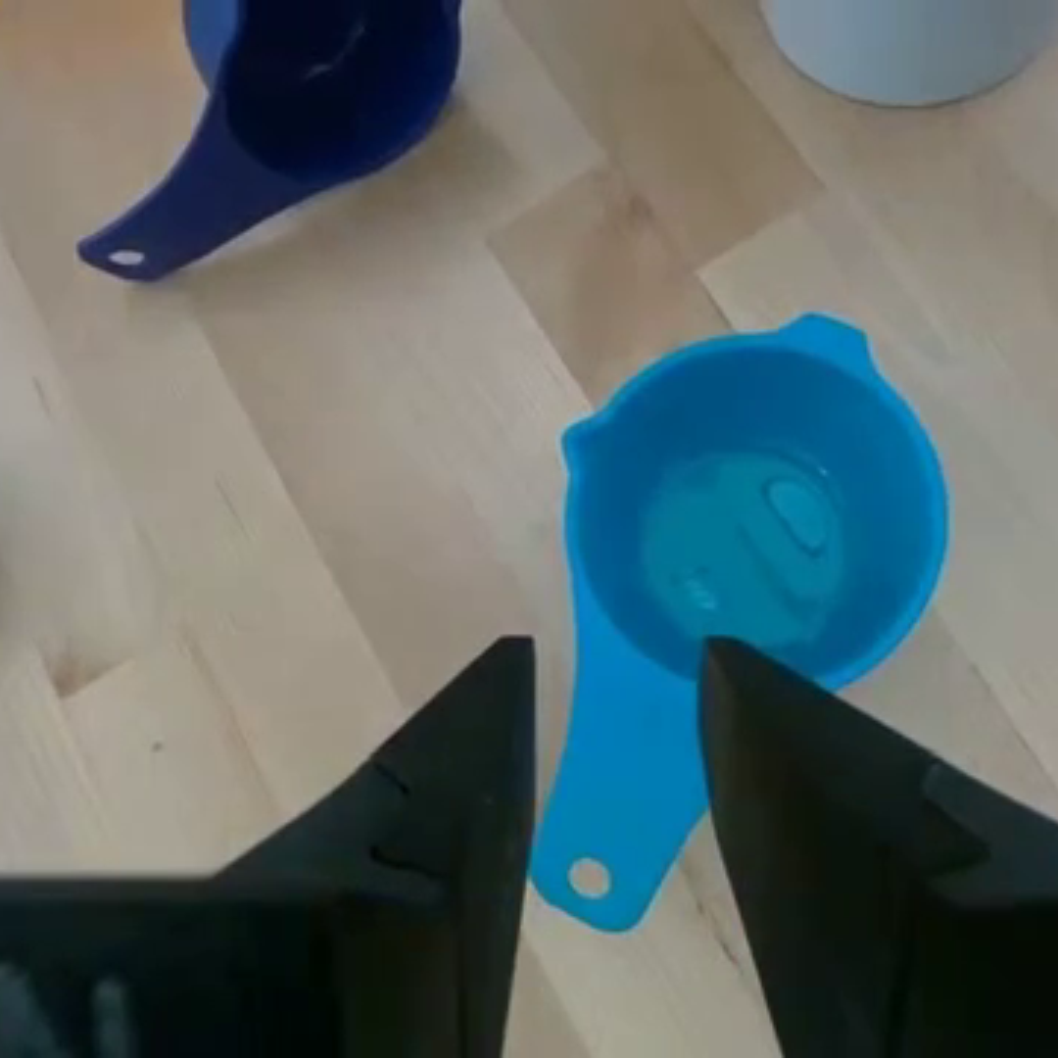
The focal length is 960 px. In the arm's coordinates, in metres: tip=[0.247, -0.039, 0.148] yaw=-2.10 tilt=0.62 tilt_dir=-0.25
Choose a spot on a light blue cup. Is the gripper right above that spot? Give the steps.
Light blue cup: pixel (759, 536)
Where the gripper would land: (679, 720)
Error right in the picture ≈ 0.022 m
Error up in the picture ≈ 0.052 m
Picture right, in the arm's axes = (cos(yaw), sin(yaw)) = (cos(-2.10), sin(-2.10)) = (-0.505, -0.863)
Picture up, in the arm's axes = (-sin(yaw), cos(yaw)) = (0.863, -0.505)
Move = error right * picture right + error up * picture up = 0.022 * (-0.505, -0.863) + 0.052 * (0.863, -0.505) = (0.034, -0.045) m
New position = tip + move = (0.247, -0.039) + (0.034, -0.045) = (0.281, -0.084) m
Length of the move = sqrt(0.034^2 + (-0.045)^2) = 0.056 m
Lined up (within 0.02 m)? 0.056 >= 0.02, so no
